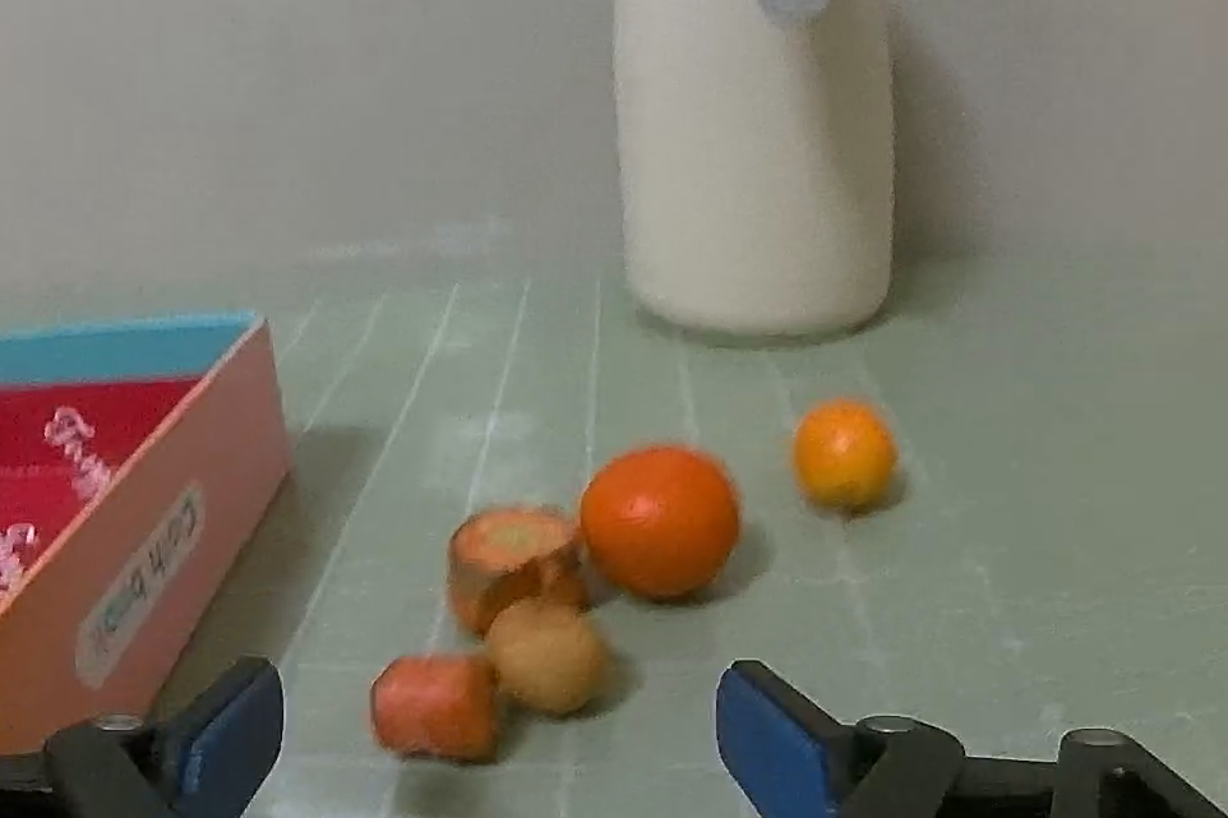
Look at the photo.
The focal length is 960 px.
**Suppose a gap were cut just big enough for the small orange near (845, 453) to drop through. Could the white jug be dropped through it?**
no

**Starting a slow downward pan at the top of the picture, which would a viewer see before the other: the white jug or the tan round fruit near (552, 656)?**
the white jug

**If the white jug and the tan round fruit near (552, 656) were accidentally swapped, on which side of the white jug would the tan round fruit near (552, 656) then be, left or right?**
right

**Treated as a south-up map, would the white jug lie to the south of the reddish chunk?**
yes

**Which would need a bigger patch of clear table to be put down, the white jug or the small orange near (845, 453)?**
the white jug

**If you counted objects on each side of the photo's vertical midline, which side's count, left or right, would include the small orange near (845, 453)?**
right

